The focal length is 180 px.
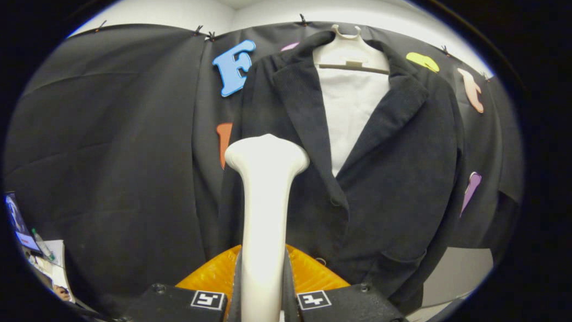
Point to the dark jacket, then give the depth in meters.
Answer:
[375,185], 0.218 meters

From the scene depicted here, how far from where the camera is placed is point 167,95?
0.59 m

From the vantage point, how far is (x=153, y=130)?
568 mm

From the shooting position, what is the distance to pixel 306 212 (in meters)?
0.24

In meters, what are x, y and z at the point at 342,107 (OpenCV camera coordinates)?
(0.083, -0.089, 0.236)

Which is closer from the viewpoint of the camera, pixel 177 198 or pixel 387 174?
pixel 387 174

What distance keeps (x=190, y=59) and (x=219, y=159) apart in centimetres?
62.4

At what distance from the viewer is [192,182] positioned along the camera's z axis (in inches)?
30.42

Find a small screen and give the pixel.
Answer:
(18,220)

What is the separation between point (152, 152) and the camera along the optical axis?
1.890 ft

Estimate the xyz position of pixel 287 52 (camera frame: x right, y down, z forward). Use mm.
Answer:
(9, -208, 237)

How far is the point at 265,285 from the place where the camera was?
81 millimetres

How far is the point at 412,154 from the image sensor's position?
19.7 cm

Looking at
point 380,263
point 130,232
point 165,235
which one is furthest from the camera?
point 165,235

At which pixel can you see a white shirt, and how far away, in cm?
(351,113), 23.1 cm

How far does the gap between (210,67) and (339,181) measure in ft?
2.90

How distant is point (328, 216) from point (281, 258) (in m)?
0.14

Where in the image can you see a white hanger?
[351, 51]

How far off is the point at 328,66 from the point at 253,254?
11.73 inches

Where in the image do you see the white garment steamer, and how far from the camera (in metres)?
[265,218], 0.118 metres

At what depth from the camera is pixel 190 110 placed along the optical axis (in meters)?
0.71

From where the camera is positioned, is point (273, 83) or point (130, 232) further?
point (130, 232)
